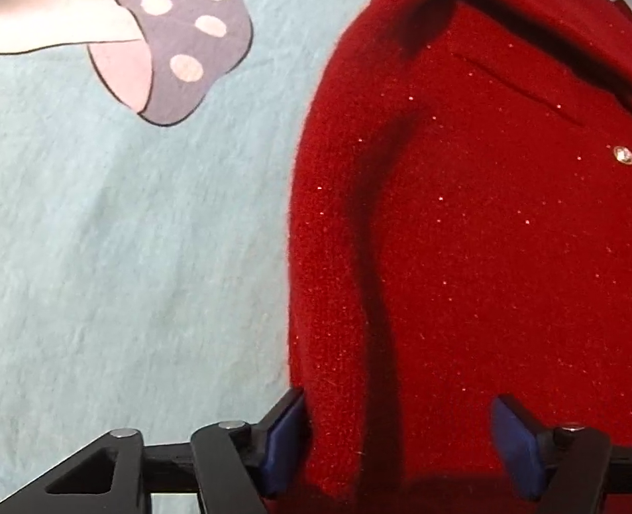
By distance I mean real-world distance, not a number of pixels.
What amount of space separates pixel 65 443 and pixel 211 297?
0.238 feet

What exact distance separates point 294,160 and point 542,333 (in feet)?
0.442

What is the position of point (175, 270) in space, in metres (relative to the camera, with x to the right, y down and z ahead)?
(-0.050, 0.005, 0.172)

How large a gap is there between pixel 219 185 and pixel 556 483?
0.518 feet

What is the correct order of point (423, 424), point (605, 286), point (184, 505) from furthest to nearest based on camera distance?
1. point (605, 286)
2. point (423, 424)
3. point (184, 505)

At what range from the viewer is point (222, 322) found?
168mm

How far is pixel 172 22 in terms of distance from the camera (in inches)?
8.17

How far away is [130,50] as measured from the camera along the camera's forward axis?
19.5 centimetres

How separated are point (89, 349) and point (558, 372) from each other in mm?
196

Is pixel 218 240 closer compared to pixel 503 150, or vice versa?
pixel 218 240

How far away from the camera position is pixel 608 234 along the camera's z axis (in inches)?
10.09

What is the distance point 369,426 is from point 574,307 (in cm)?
13.5

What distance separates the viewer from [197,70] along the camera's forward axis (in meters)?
0.204

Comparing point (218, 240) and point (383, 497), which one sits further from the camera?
point (218, 240)

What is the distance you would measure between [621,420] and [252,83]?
24.5 centimetres

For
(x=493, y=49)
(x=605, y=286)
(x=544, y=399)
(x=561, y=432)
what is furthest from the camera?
(x=493, y=49)

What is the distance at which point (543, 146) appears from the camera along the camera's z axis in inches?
10.33

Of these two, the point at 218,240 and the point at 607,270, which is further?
the point at 607,270

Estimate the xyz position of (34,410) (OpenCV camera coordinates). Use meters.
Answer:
(-0.094, 0.047, 0.136)

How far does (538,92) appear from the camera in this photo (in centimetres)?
27.8

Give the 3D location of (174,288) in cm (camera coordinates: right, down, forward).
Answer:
(-5.0, 1.1, 16.9)

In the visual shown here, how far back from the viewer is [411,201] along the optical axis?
20.8 cm

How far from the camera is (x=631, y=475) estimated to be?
0.247ft
